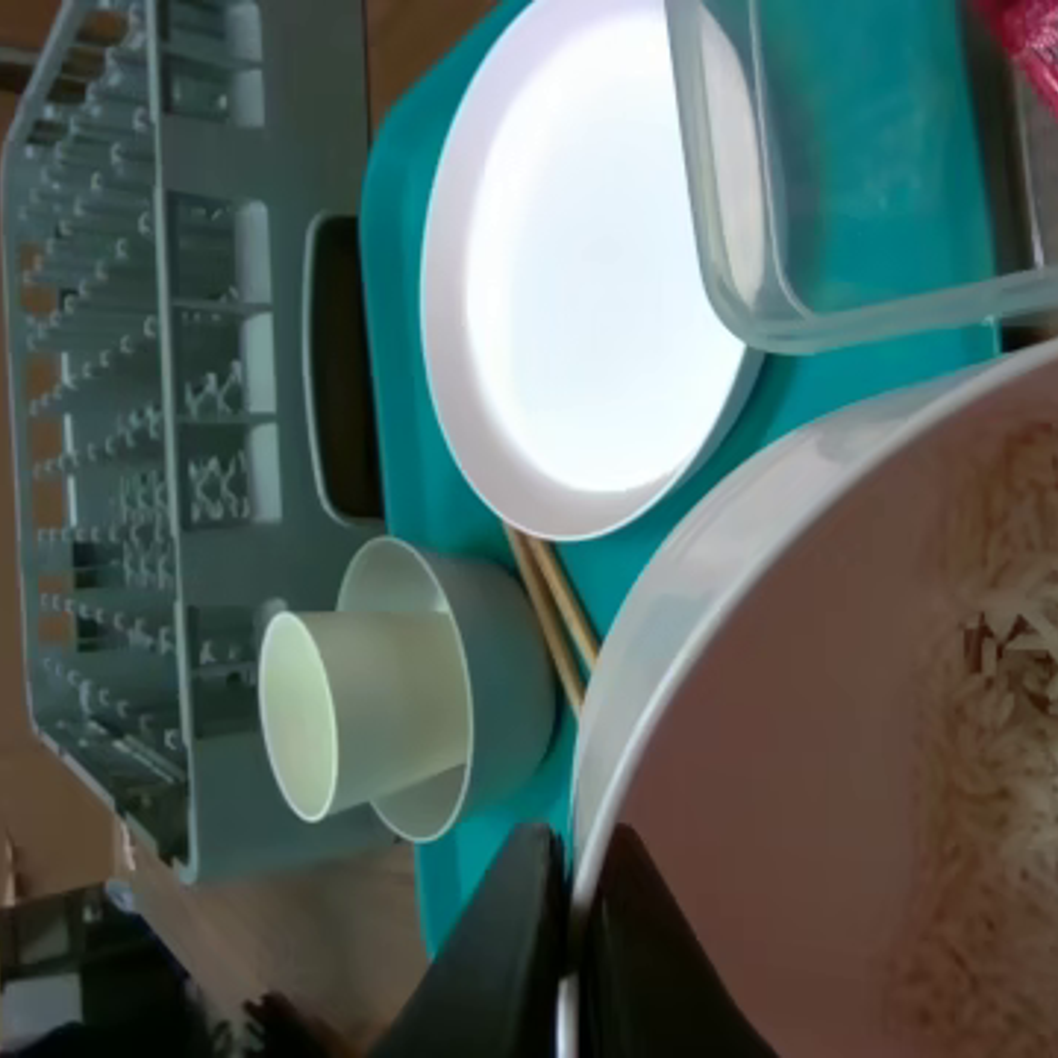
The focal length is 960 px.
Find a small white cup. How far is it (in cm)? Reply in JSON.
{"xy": [360, 671], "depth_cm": 34.0}
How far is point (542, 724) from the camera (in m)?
0.361
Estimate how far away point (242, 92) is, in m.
0.447
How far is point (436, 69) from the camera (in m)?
0.396
